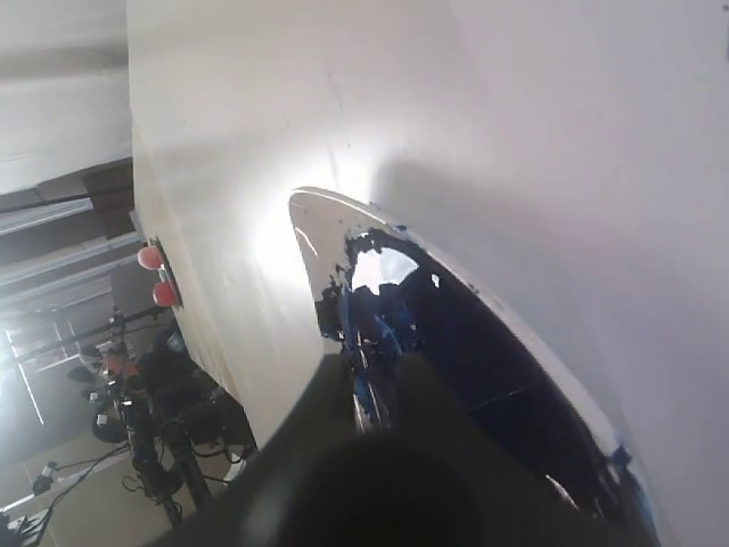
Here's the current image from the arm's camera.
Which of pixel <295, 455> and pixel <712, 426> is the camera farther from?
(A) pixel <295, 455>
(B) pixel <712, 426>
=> (B)
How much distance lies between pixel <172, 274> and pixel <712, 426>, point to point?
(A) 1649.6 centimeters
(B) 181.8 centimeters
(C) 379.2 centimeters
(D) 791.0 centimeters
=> (B)
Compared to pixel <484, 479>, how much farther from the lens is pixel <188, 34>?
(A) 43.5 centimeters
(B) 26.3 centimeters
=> (A)
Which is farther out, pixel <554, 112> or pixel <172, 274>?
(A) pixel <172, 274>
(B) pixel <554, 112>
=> (A)
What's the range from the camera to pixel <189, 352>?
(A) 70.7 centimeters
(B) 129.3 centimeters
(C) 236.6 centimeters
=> (C)
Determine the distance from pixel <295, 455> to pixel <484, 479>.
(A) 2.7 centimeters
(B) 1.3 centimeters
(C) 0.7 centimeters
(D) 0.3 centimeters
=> (A)
